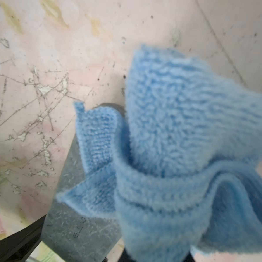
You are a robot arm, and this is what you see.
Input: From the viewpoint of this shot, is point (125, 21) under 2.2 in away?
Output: no
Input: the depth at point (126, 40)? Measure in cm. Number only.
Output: 10.6
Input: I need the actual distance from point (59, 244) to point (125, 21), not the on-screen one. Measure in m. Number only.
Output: 0.199
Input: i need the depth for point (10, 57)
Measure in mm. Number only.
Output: 156
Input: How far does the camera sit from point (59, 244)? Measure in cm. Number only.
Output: 16.2
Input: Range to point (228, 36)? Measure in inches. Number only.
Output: 3.2
